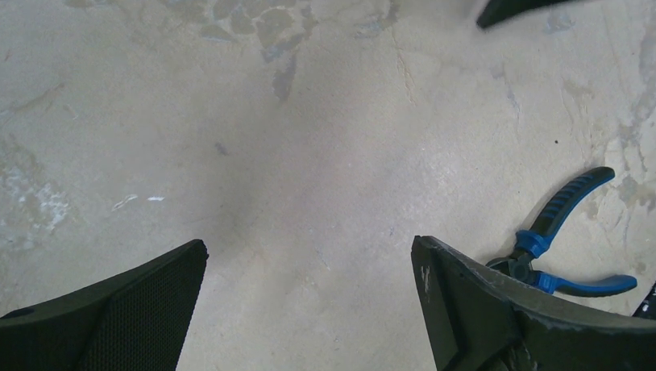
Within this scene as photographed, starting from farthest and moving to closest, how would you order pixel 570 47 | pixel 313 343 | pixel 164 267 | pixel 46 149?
1. pixel 570 47
2. pixel 313 343
3. pixel 46 149
4. pixel 164 267

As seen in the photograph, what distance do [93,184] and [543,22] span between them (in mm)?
369

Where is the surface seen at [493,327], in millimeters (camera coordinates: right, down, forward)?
(38, 33, 79)

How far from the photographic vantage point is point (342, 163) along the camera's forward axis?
255 mm

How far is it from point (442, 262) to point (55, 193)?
0.761 feet

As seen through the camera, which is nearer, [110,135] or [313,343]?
[110,135]

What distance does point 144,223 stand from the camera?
22.6 centimetres

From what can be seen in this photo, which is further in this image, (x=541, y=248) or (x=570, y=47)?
(x=570, y=47)

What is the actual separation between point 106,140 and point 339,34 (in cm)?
17.4

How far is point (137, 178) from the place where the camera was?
0.225 m

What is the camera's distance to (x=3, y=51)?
208mm

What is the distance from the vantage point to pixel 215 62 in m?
0.235

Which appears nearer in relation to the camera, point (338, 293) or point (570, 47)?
point (338, 293)

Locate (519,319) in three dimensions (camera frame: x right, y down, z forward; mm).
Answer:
(40, 28, 71)

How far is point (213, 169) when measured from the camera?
0.235 metres

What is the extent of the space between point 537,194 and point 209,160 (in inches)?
10.51

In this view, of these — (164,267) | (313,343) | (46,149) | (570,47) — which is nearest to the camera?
(164,267)

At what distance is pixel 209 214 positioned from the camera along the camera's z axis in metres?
0.235

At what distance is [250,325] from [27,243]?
0.147 m

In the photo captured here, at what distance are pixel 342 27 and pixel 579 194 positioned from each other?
0.235 metres

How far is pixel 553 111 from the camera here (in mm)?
295

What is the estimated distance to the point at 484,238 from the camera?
0.924ft

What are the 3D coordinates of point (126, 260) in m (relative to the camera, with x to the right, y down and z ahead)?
(-0.130, 0.049, 0.224)
